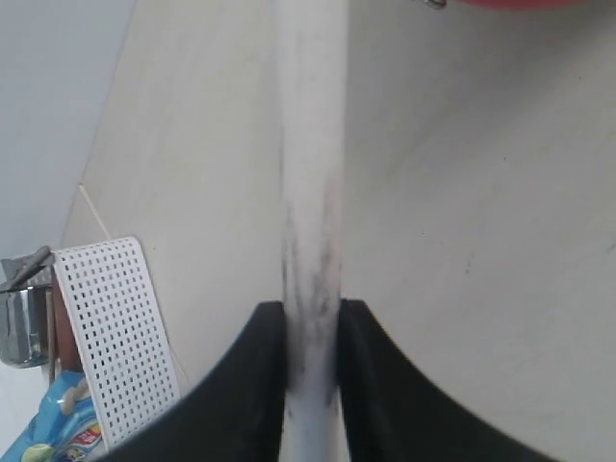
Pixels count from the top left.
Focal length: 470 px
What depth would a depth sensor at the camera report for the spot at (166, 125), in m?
approx. 0.456 m
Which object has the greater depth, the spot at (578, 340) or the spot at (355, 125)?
the spot at (355, 125)
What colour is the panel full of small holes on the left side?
The panel with the small holes is white.
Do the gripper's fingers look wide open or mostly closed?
Mostly closed.
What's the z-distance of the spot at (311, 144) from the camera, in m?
approx. 0.100 m
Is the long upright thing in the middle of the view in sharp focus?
No, it's blurry.
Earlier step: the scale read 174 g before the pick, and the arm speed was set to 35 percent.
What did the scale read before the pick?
174 g
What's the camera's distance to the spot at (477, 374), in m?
approx. 0.279 m
